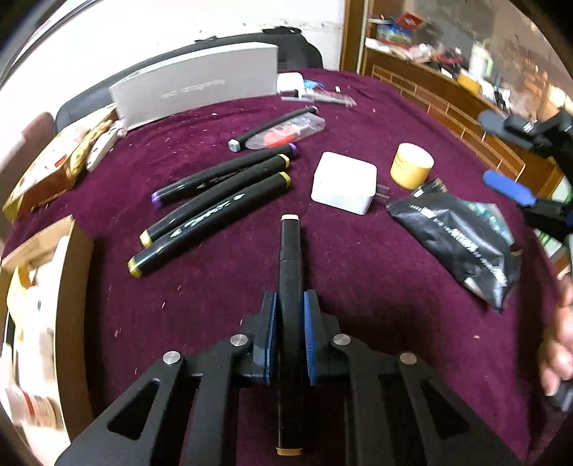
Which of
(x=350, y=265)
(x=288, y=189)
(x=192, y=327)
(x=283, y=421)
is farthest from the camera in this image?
(x=288, y=189)

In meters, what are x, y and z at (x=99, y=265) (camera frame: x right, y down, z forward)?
(-0.167, 0.020, 0.141)

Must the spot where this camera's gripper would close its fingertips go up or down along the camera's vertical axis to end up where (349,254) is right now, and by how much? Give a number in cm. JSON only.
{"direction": "up", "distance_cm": 2.6}

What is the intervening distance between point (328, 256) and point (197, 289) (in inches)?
3.68

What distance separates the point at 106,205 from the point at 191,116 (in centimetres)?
19.8

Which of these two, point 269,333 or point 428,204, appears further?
point 428,204

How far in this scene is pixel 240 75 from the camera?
0.921 feet

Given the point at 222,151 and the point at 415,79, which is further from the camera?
the point at 415,79

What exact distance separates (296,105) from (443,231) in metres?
0.292

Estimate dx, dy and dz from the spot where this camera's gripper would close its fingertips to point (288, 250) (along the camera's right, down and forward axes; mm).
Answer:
(1, -30, 5)

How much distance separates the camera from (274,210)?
0.176 m

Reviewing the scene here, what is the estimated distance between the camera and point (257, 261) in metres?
0.150

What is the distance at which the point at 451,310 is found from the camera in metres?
0.127

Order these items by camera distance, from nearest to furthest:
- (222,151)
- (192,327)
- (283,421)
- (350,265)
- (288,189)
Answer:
(283,421), (192,327), (350,265), (288,189), (222,151)

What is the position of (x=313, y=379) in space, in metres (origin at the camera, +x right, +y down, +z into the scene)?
(0.009, 0.047, 0.065)

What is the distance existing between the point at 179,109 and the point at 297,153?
9.69 inches

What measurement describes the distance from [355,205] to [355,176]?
0.024 m

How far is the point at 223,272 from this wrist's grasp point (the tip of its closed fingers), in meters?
0.048

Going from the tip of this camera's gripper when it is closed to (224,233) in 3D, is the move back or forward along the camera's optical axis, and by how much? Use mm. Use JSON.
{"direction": "forward", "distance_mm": 32}

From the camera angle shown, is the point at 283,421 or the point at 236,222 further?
the point at 236,222

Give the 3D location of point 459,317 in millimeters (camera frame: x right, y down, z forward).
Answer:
(132, 57, 123)

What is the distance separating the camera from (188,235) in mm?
147

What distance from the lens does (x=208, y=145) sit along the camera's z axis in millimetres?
235

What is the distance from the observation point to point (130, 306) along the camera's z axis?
12.5cm

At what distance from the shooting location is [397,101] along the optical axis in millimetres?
360

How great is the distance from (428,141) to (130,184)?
0.421 m

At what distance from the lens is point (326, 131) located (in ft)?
0.840
